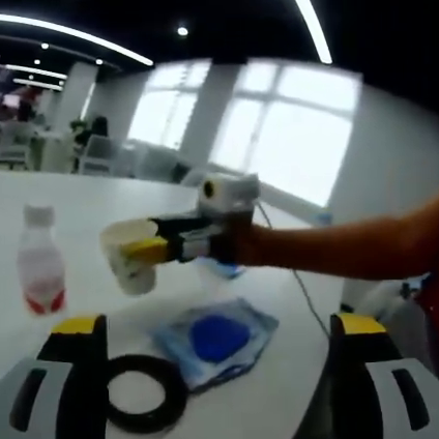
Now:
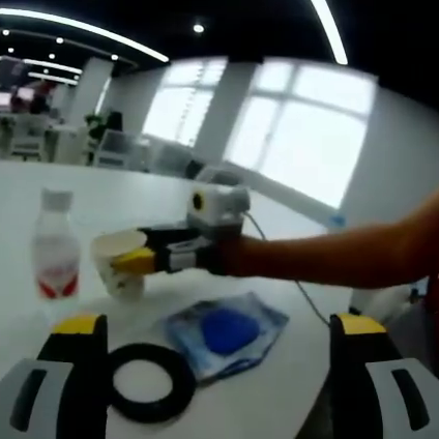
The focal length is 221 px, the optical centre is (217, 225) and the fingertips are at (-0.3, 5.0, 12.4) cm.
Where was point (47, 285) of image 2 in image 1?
[34, 300]
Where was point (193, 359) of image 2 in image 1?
[184, 368]
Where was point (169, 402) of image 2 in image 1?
[162, 412]
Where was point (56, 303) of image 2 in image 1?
[44, 319]
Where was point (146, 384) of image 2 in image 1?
[139, 396]
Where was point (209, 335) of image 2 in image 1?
[200, 344]
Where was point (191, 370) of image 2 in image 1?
[183, 379]
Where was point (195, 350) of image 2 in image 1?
[186, 359]
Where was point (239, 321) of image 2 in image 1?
[229, 327]
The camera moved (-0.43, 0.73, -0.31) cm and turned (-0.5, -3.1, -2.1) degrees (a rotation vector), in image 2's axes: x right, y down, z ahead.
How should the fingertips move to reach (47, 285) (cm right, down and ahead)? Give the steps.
Same point in image 1: (34, 300)
Lens distortion: too large to triangulate
Depth by eye ≈ 16.3 cm
Right of the camera ≈ -16.8 cm
Down from the camera ≈ 5.9 cm
Offset = (right, down, depth) − fingertips = (-16.8, 5.9, 16.3) − (-0.3, 5.0, 12.4) = (-16.5, 0.9, 3.9) cm
Is that point where the fingertips would close? no
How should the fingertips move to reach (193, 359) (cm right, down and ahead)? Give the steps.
Same point in image 1: (184, 368)
Lens distortion: too large to triangulate
Depth by eye ≈ 22.8 cm
Right of the camera ≈ -2.9 cm
Down from the camera ≈ 16.2 cm
Offset = (right, down, depth) − fingertips = (-2.9, 16.2, 22.8) − (-0.3, 5.0, 12.4) = (-2.6, 11.2, 10.4) cm
Is that point where the fingertips would close? no
